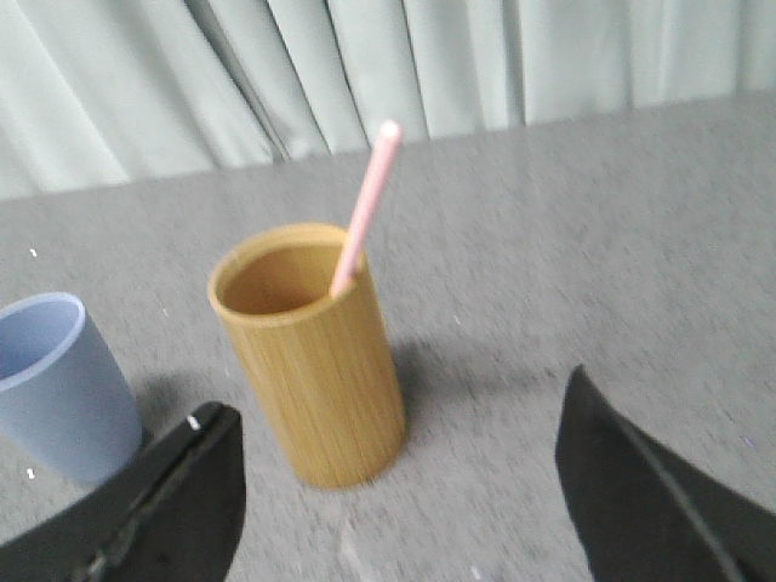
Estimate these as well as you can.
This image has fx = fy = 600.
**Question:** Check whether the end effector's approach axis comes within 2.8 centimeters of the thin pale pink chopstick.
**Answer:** Yep.

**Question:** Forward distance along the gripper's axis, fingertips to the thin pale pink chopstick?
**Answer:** 14.7 centimeters.

